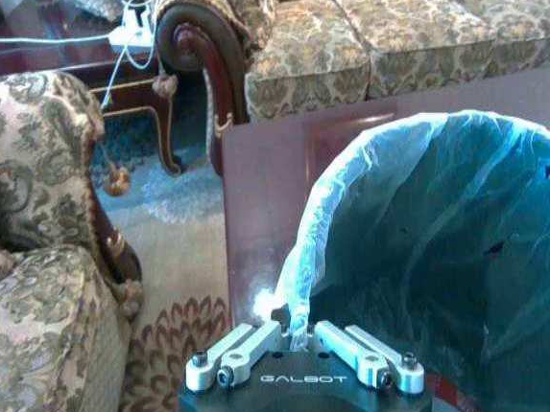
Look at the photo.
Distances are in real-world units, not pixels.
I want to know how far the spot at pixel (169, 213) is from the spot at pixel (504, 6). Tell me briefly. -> About 5.5 ft apart.
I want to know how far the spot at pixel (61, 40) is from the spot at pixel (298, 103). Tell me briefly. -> About 3.4 ft apart.
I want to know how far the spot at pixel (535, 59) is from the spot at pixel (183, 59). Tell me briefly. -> About 4.8 ft apart.
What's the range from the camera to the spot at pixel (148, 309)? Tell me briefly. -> About 3.8 ft.
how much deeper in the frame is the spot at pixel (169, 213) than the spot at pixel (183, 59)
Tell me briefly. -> Looks like 0.8 ft.
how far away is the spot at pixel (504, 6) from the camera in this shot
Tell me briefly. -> It's 4.6 ft away.
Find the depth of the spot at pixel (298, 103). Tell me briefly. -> Estimated at 4.2 ft.
